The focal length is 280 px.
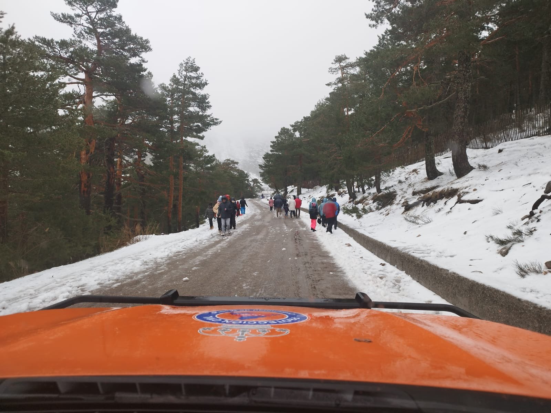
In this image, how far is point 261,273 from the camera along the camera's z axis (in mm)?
6523

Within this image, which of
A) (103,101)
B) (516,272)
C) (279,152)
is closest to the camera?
(516,272)

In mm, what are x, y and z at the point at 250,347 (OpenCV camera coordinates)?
(-109, 628, 1234)

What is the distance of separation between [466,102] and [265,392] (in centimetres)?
1480

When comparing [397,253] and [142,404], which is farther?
[397,253]

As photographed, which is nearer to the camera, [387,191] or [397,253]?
[397,253]

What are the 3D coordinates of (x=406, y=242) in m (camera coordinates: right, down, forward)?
(3.81, 1.05, 8.05)

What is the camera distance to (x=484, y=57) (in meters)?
12.2

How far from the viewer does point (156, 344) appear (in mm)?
1312

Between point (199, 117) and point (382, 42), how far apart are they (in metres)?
18.0

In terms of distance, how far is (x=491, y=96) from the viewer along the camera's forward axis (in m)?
25.8

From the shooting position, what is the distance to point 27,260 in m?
9.23

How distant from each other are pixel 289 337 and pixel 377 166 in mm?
14734

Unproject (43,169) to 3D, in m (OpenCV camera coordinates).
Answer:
(-7.27, -1.17, 8.71)

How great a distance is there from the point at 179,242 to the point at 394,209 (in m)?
10.8

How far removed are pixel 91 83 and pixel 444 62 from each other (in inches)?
737

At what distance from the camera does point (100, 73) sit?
14797 mm

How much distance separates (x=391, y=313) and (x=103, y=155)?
21.9 meters

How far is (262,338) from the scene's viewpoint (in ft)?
4.55

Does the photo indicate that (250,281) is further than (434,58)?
No

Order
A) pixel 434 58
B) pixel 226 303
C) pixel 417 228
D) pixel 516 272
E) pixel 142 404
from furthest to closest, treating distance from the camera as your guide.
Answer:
pixel 434 58 > pixel 417 228 > pixel 516 272 > pixel 226 303 > pixel 142 404

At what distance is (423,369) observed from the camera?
42.6 inches

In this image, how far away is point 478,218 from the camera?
7.39 meters
